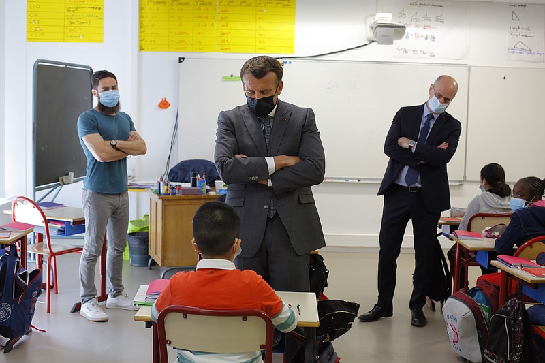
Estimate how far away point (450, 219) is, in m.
4.633
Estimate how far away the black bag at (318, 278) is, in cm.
324.8
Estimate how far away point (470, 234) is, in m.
3.834
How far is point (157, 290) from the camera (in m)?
2.345
